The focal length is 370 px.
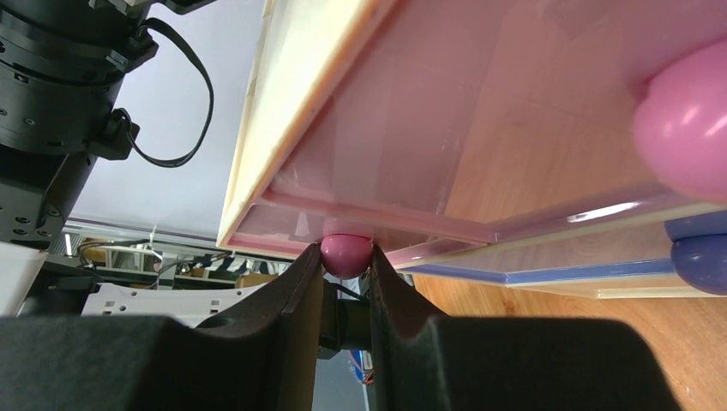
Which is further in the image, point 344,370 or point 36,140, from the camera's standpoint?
point 344,370

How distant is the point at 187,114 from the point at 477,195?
1.901 feet

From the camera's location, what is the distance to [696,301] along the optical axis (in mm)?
196

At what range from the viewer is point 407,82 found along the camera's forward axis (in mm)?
63

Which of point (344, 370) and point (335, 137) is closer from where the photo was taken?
point (335, 137)

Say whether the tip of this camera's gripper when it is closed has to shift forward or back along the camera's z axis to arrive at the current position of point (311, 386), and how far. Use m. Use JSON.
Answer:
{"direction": "back", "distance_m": 0.067}

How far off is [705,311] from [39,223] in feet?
1.191

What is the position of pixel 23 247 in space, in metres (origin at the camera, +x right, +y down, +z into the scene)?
(-0.213, 0.028, 0.231)

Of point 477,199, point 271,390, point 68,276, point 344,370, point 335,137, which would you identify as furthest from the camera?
point 344,370

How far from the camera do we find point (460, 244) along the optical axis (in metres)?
0.132

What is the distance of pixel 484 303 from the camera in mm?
337

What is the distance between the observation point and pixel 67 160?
0.195m

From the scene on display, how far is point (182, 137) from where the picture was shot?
600mm

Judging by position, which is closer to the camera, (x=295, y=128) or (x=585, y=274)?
(x=295, y=128)

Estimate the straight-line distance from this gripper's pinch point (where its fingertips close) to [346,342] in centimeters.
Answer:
32.9

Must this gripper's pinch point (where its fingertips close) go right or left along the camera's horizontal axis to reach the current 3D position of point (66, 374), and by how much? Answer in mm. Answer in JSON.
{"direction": "left", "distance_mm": 19}

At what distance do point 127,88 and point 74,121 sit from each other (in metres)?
0.437

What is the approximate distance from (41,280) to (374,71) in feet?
1.520

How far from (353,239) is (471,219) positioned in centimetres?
4.0

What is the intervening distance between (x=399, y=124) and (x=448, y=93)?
0.012 metres

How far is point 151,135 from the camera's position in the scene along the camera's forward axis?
590 mm

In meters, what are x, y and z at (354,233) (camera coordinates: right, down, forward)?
(-0.002, 0.010, 0.127)

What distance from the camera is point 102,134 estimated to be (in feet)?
0.636

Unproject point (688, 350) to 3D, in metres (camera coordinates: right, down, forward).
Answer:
(0.175, 0.079, 0.195)

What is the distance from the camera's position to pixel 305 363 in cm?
7.3

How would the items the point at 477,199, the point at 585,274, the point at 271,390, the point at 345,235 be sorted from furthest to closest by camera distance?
the point at 585,274 > the point at 345,235 > the point at 477,199 > the point at 271,390

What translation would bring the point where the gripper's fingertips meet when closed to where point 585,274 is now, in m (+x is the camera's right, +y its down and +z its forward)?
(0.103, 0.011, 0.009)
